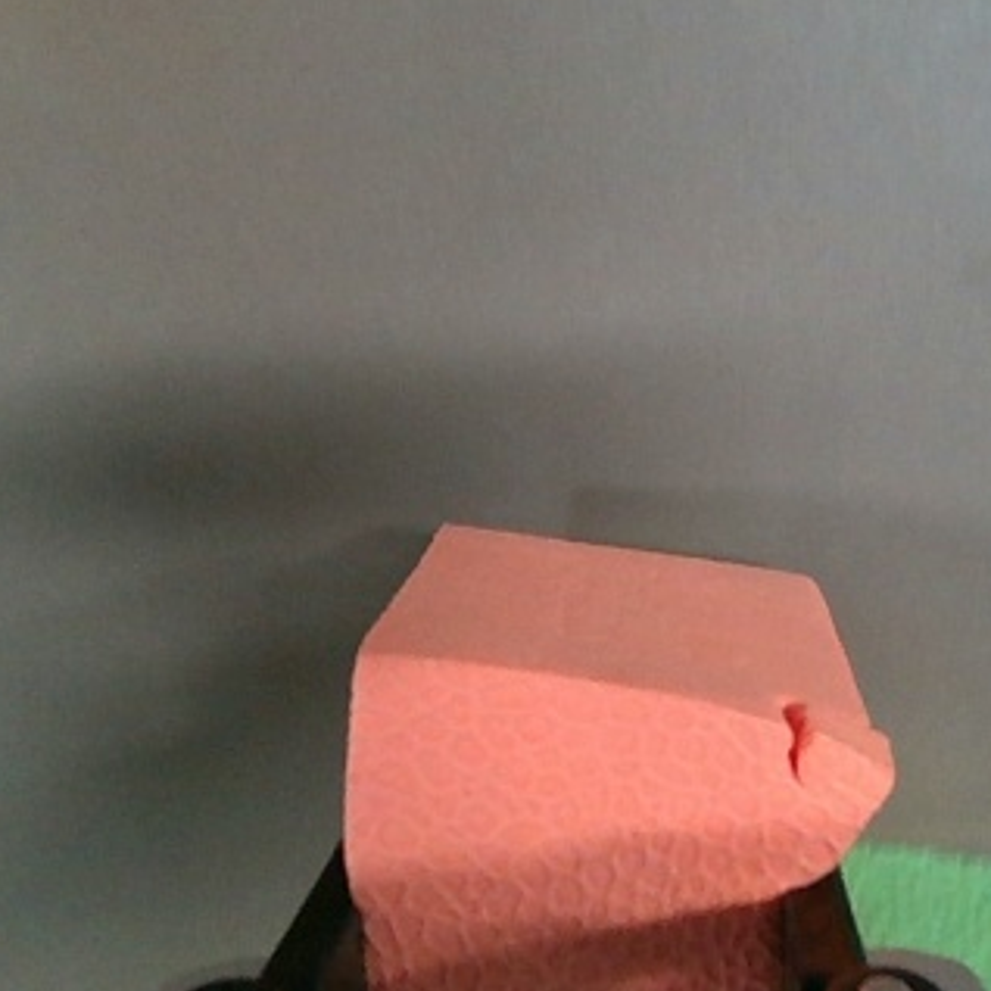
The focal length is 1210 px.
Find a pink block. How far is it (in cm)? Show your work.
Location: (612, 746)
Edge pixels: (348, 823), (802, 884)
Size in pixels = √((802 − 348)² + (884 − 823)²) = 458 px
Real size ≈ 4.9 cm
Depth = focal length × real size / size in pixels = 1210 × 4.9 / 458 = 12.9 cm
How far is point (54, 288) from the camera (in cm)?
22.2
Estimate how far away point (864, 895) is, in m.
0.227
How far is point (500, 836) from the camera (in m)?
0.129
